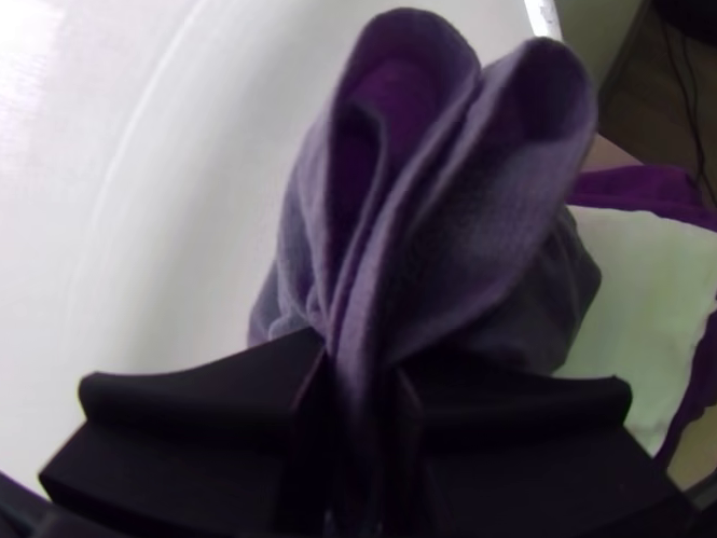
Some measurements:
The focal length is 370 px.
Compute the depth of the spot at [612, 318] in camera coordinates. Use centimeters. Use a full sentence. In camera coordinates, the spot at [612, 318] has a depth of 15.4 centimeters.
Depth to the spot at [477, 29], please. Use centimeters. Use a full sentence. The distance between the lens and the spot at [477, 29] is 39.0 centimeters.
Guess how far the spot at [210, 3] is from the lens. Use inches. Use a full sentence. The spot at [210, 3] appears at a camera distance of 8.2 inches.
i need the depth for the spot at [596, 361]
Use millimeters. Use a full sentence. The spot at [596, 361] appears at a camera distance of 162 millimeters.
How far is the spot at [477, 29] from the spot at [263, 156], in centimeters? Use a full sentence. The vector from the spot at [477, 29] to the spot at [263, 156] has a length of 32.4 centimeters.
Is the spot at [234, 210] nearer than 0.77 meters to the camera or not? Yes
